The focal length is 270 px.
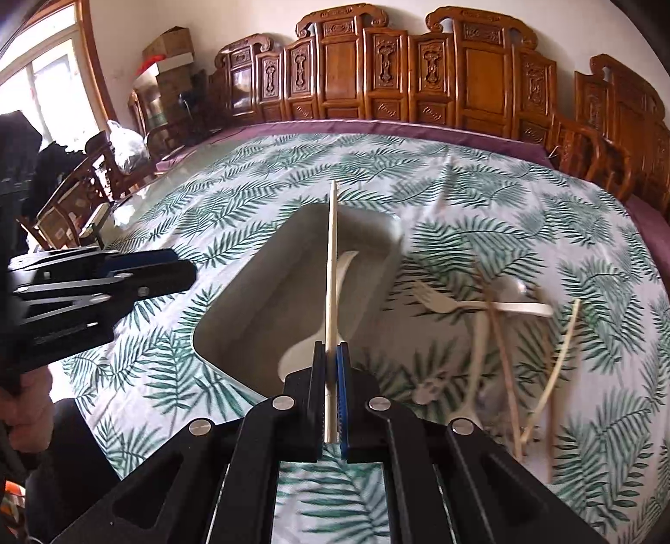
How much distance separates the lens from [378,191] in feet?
1.340

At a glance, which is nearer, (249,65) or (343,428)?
(343,428)

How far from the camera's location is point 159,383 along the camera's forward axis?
0.708ft

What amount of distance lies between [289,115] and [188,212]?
1191 millimetres

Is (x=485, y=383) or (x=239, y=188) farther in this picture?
(x=239, y=188)

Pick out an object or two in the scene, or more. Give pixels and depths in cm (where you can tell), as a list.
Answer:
- grey oblong tray (241,292): 23.9 cm
- spoon (512,290): 22.4 cm
- white fork (445,302): 24.4 cm
- pale chopstick (332,262)

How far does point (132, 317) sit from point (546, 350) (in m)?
0.492

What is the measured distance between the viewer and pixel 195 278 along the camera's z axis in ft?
0.477

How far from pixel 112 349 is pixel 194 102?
177.8 centimetres

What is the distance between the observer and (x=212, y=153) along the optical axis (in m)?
0.747

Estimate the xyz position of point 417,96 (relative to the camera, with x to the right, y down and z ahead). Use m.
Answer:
(0.383, -0.814, 0.995)

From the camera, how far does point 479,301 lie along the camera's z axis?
0.242m

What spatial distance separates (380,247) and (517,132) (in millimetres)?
1111

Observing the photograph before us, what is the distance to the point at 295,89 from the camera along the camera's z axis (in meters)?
1.239

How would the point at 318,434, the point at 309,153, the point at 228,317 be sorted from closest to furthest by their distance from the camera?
1. the point at 318,434
2. the point at 228,317
3. the point at 309,153

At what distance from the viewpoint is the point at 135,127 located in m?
1.300

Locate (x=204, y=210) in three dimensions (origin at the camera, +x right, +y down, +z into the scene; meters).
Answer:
(-0.247, -0.120, 0.455)

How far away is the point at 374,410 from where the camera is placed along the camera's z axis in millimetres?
74
